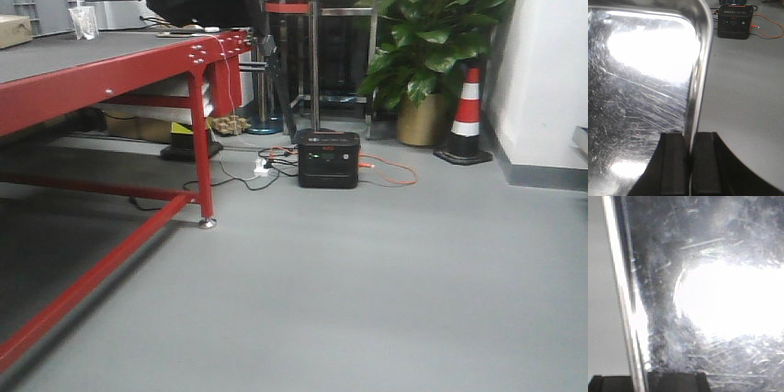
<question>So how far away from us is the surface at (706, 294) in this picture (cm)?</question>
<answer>18.2 cm from the camera.</answer>
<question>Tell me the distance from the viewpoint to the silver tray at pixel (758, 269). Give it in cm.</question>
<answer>Roughly 19.5 cm from the viewpoint.</answer>
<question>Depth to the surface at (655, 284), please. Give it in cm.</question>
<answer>I'd say 17.4 cm.</answer>
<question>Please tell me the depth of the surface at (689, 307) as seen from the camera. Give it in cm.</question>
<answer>17.6 cm, roughly.</answer>
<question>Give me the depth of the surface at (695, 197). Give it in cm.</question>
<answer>Maybe 19.0 cm.</answer>
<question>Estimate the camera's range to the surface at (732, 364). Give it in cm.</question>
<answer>Close to 17.7 cm.</answer>
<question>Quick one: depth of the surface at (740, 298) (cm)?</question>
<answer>About 18.8 cm from the camera.</answer>
